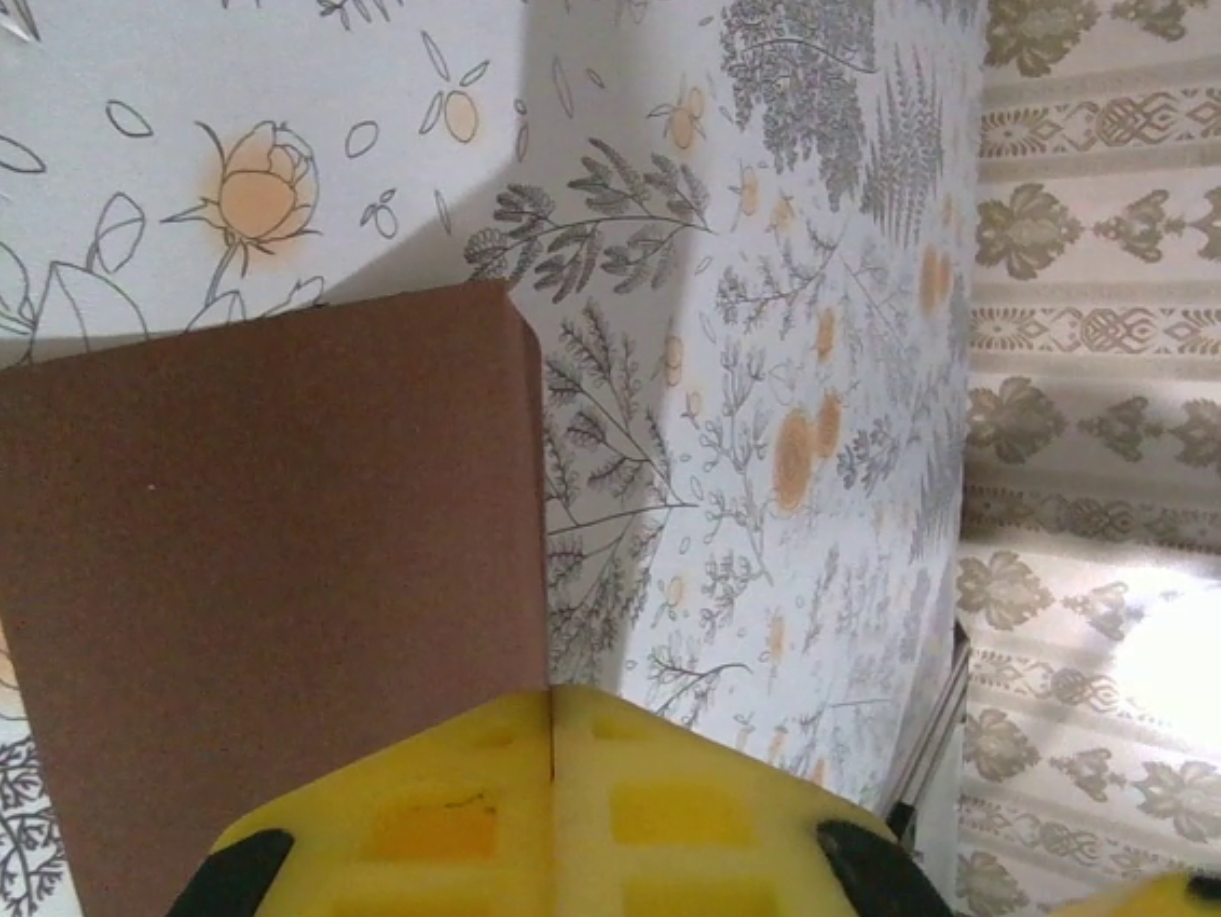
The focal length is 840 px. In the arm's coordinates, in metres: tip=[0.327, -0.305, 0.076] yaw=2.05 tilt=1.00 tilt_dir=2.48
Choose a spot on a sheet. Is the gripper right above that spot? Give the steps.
Sheet: at (145, 121)
Spot straight below the gripper: (255, 640)
Offset right in the image ~ -0.012 m
Offset up in the image ~ 0.073 m
Image right, in the arm's axes = (cos(yaw), sin(yaw)) = (cos(2.05), sin(2.05)) = (-0.461, 0.887)
Image up, in the arm's axes = (-sin(yaw), cos(yaw)) = (-0.887, -0.461)
Move = offset right * image right + offset up * image up = -0.012 * (-0.461, 0.887) + 0.073 * (-0.887, -0.461) = (-0.059, -0.044) m
Goal = tip + move = (0.327, -0.305) + (-0.059, -0.044) = (0.268, -0.349) m
Length of the move = sqrt((-0.059)**2 + (-0.044)**2) = 0.074 m
Lined up (within 0.02 m)? 0.074 >= 0.02, so no
